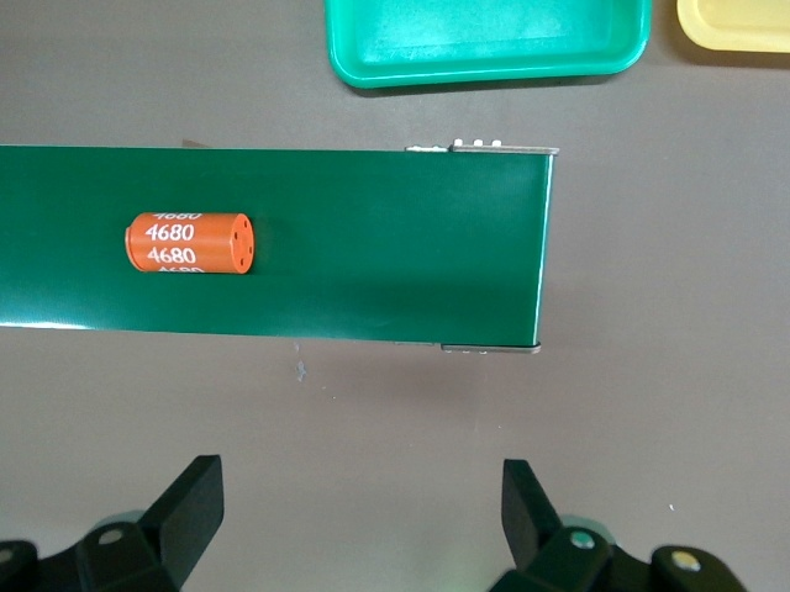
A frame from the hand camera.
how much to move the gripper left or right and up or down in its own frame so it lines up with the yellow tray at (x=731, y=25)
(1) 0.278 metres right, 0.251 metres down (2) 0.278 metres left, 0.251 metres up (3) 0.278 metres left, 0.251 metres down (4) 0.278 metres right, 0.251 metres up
4
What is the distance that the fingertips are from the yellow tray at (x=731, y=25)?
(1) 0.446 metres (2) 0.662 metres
1
